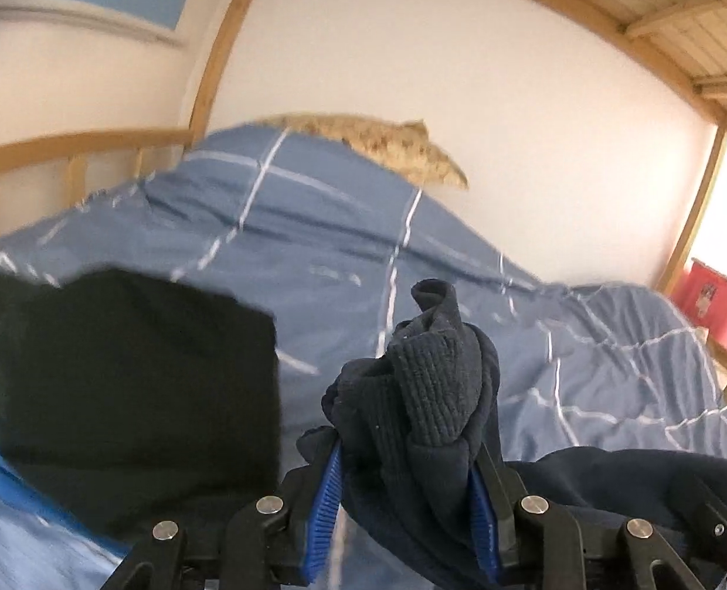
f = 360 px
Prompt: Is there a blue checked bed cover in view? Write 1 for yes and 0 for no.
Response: 1

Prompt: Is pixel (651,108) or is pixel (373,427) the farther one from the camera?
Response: pixel (651,108)

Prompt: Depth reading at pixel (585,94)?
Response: 37.2 in

